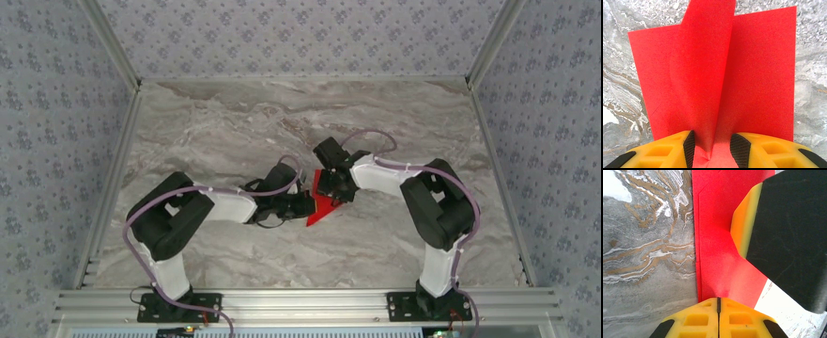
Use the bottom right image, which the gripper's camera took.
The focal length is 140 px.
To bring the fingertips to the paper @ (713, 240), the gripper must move 4 mm left, 41 mm up and 15 mm forward.
